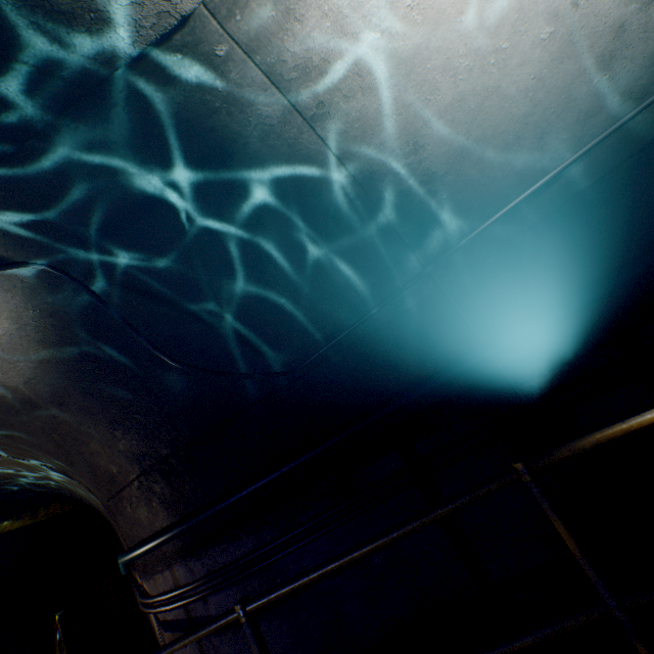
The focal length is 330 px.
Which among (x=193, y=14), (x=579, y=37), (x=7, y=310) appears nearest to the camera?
(x=193, y=14)

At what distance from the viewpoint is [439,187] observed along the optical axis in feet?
8.02

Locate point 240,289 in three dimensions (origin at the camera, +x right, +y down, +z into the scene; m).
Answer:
(-0.72, -0.31, 2.74)

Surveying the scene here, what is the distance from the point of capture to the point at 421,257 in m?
2.66

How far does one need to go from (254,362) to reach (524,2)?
3020mm

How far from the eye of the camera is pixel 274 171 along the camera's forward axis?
7.70ft

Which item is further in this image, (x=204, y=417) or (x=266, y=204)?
(x=204, y=417)

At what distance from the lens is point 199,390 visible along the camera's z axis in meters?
2.94

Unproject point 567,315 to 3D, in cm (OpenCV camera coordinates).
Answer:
(167, -8, 227)

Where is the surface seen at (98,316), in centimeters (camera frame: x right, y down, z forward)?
(-183, -9, 262)

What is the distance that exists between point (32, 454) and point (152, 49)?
4.59 meters

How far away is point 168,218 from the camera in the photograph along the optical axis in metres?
2.37

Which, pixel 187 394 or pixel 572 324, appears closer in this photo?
pixel 572 324

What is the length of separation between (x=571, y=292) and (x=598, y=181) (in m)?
0.75

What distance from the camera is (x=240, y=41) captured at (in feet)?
6.02

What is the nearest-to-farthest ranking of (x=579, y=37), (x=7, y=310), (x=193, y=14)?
(x=193, y=14) < (x=579, y=37) < (x=7, y=310)

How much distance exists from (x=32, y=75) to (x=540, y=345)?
3.35 meters

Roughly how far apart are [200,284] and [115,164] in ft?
3.19

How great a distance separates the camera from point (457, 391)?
8.62 ft

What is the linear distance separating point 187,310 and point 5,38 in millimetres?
1753

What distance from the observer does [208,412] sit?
2.96 meters

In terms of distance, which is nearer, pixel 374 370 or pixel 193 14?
pixel 193 14

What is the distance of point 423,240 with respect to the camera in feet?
8.58
